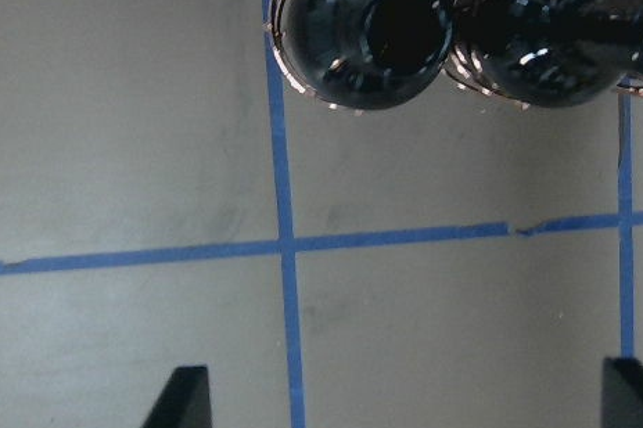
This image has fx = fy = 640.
- Describe the move, relative to the hand, that would put the fingertips at the bottle located at [367, 40]. Tell me briefly.
- Should be 0.008 meters to the left, 0.084 meters up and 0.024 meters forward.
